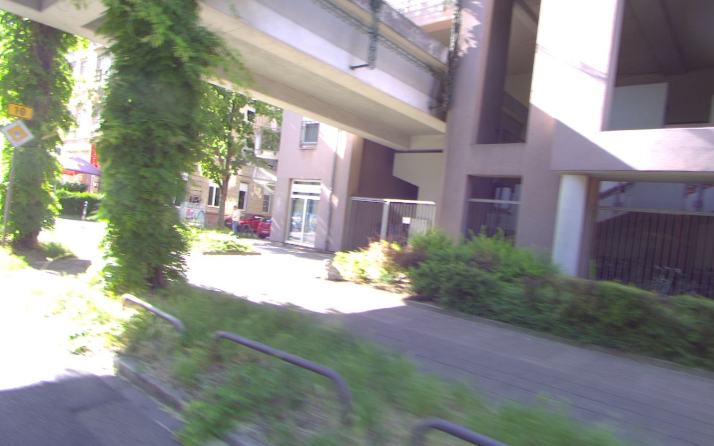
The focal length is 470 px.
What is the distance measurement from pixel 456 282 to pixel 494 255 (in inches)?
77.4

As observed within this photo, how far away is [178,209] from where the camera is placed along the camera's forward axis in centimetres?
640

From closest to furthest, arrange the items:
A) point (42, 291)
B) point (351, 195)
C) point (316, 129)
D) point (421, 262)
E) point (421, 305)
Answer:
point (42, 291), point (421, 305), point (421, 262), point (351, 195), point (316, 129)

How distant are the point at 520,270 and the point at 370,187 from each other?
11.4 metres

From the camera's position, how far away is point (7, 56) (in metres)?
9.61

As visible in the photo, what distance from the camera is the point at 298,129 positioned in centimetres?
1969

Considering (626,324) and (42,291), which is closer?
(626,324)

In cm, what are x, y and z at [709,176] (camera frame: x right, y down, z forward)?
(642, -81, 837)

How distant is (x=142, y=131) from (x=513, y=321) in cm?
579

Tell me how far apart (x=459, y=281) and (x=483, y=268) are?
130 cm

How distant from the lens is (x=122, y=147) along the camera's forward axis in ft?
20.2

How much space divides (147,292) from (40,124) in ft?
20.2

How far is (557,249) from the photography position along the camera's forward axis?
9.84 m

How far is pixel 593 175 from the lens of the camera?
387 inches

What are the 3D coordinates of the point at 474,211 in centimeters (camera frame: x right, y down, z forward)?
(342, -30, 1349)

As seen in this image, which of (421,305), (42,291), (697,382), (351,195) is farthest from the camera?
(351,195)

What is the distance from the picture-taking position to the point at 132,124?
6.08 metres

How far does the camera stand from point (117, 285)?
6257 mm

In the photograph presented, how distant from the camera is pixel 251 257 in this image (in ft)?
44.2

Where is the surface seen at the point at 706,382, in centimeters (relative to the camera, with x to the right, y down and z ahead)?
(395, 173, 511)

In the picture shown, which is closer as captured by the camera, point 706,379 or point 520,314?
point 706,379

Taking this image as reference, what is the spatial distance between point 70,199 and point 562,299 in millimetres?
25497

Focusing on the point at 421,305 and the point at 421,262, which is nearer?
the point at 421,305
